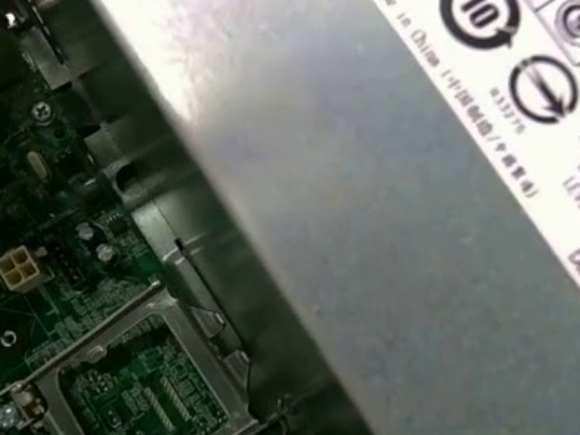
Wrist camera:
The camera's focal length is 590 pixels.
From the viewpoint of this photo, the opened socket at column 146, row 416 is 6.7 in away.
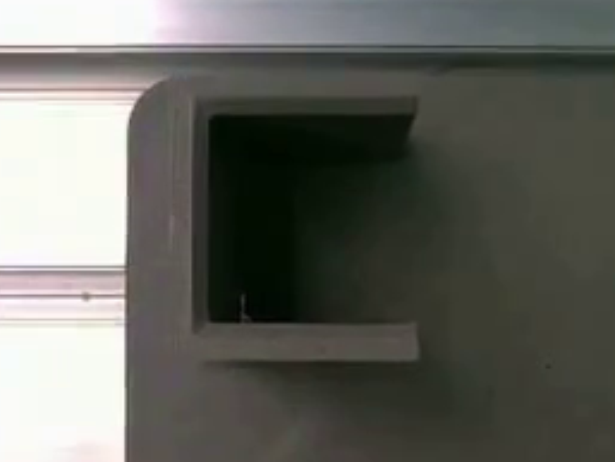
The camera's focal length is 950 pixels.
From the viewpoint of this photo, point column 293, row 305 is 6.5 in away.
